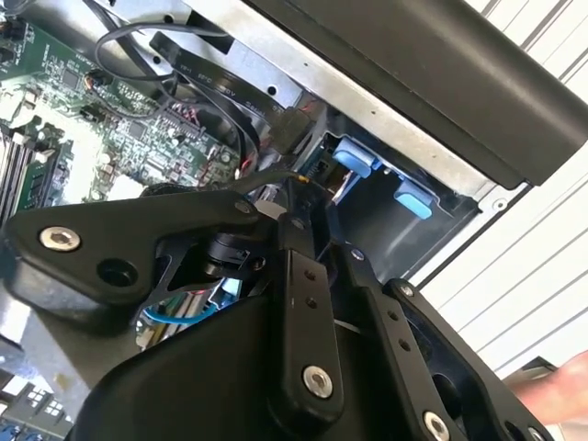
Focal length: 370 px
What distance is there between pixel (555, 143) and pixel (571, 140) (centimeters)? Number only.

0.5

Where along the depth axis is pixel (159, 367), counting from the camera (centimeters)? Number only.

6.2

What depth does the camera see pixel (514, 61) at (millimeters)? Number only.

119

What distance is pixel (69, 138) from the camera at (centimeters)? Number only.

30.3

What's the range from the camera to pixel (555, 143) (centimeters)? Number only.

12.4

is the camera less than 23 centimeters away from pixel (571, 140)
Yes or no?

yes

